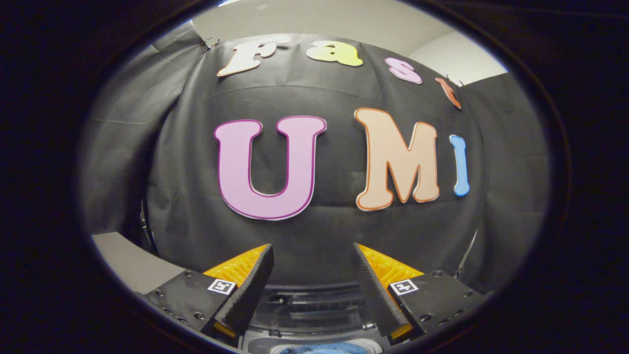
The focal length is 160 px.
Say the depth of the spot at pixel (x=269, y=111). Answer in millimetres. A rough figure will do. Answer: The depth is 388 mm.
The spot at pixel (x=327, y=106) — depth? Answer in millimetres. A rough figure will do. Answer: It's 400 mm away.
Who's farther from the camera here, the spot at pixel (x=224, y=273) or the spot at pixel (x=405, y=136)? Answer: My answer is the spot at pixel (x=405, y=136).
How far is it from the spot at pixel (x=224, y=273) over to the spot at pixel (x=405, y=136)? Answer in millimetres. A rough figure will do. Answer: About 522 mm apart.
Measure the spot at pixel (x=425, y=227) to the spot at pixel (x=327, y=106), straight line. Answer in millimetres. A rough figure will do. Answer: Approximately 524 mm.
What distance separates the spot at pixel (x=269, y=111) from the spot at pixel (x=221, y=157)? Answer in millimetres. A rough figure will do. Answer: It comes to 194 mm.
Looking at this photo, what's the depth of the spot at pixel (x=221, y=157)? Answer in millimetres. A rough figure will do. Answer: 379 mm or so.
